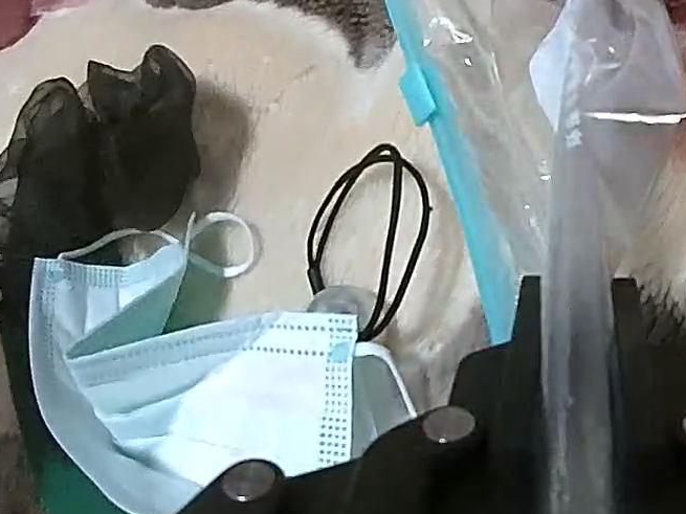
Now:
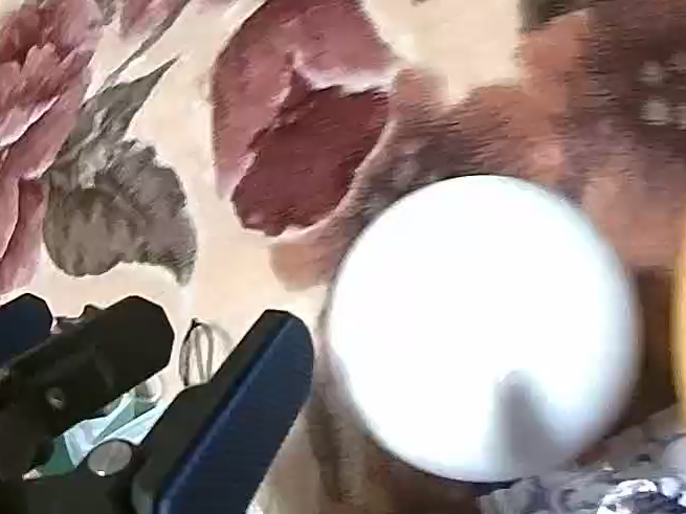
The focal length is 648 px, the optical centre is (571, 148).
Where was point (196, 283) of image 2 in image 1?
[397, 71]
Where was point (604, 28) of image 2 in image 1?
out of view
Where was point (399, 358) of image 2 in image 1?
out of view
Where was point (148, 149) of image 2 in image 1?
out of view
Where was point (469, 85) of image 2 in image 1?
out of view
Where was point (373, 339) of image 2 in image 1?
out of view
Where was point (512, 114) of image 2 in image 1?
out of view
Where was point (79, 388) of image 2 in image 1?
on the gripper
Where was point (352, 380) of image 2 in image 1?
out of view
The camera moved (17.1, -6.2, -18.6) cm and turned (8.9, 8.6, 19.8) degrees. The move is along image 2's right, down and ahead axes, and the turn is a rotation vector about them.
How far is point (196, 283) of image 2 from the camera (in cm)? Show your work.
Same point in image 1: (397, 71)
Lens distortion: too large to triangulate
Estimated depth ≈ 38.9 cm
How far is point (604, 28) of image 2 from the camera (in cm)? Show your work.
Same point in image 1: out of view, so can't triangulate
Estimated depth ≈ 39.6 cm
